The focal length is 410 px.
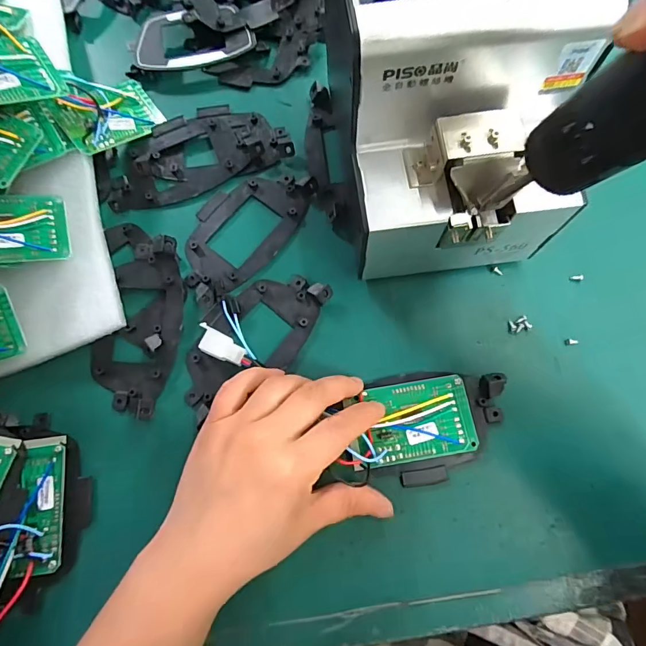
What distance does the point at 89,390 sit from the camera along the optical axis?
0.958 ft

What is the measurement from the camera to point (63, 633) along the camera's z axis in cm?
25.3

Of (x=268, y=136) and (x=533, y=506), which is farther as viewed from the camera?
(x=268, y=136)

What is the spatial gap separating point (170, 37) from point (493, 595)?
0.50 metres

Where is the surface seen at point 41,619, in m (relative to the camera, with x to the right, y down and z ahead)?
(-0.171, 0.179, 0.250)

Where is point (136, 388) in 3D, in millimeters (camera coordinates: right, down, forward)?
(-130, 46, 288)

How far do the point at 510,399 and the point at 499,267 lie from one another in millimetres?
96

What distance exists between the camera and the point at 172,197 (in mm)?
331

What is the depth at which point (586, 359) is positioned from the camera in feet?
0.94

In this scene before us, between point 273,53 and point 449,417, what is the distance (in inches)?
13.35

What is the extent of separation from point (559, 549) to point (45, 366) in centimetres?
36.1

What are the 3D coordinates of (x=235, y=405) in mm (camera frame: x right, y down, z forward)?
(-52, 49, 247)

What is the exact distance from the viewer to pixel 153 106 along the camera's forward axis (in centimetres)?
35.8

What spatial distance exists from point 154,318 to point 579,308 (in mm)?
305

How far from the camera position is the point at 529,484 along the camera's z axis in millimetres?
265

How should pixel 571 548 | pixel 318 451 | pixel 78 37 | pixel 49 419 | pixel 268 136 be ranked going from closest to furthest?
pixel 318 451, pixel 571 548, pixel 49 419, pixel 268 136, pixel 78 37

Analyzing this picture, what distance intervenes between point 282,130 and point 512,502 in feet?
1.06

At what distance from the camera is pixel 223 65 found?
36.7cm

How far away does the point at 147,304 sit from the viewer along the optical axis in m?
0.30

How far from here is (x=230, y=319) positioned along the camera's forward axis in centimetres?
29.7

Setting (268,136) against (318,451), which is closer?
(318,451)

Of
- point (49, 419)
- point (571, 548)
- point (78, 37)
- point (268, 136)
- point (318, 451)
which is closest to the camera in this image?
point (318, 451)

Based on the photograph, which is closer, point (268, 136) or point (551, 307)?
point (551, 307)
